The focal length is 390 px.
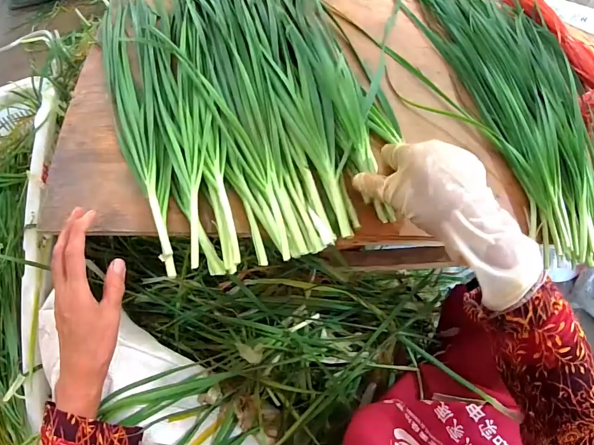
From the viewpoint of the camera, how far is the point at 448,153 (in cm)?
28.0

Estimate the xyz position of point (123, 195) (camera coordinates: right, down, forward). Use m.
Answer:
(-0.168, -0.028, 0.353)

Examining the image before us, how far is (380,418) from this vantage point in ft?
0.978

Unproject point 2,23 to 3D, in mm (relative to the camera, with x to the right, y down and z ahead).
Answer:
(-1185, -865, 1117)

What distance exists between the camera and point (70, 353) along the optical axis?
26.7 cm

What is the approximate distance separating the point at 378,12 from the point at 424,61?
0.355ft

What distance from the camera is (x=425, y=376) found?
0.423m

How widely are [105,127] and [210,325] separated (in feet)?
0.889

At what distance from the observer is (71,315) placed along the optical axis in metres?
0.272

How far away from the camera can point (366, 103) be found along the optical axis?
1.222 ft

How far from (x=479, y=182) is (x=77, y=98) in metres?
0.426

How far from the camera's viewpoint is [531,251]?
242 millimetres

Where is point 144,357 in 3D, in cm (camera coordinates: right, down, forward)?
(-14.4, 13.0, 33.7)

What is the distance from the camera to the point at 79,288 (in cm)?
28.0

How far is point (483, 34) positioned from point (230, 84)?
37.3cm

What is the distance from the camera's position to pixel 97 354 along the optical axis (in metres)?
0.273
